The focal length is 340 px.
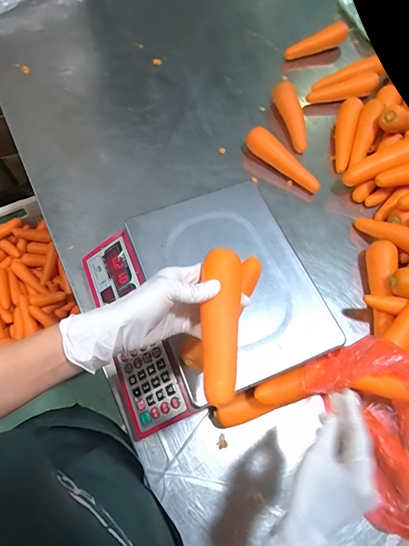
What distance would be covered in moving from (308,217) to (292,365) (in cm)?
33.1

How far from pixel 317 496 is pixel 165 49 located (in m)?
0.98

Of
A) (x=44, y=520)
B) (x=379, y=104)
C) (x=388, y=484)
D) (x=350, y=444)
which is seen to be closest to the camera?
(x=44, y=520)

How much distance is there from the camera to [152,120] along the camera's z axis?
754 millimetres

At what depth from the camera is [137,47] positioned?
88.3 cm

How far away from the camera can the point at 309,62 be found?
88.1 centimetres

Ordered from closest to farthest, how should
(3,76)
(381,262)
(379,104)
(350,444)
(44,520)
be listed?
(44,520) → (350,444) → (381,262) → (379,104) → (3,76)

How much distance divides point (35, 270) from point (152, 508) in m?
1.03

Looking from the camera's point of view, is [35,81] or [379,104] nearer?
[379,104]

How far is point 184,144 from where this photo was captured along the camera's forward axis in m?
0.73

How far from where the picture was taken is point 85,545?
237mm

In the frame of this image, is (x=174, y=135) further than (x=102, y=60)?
No

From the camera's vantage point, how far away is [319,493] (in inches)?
12.02

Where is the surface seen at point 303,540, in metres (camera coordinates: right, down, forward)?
(0.084, 0.228, 0.293)

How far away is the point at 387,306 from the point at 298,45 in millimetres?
707

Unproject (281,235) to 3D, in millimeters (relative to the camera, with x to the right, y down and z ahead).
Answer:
(115, -55, 514)

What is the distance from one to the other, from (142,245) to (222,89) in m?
0.51

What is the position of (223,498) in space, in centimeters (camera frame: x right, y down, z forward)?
(2.6, 31.1, 47.5)

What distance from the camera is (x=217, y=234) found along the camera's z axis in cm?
51.9

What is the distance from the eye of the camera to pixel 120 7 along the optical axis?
94.5 centimetres

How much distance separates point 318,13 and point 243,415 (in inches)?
43.09

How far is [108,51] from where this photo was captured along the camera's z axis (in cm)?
87.8

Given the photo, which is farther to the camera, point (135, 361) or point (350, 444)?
point (135, 361)
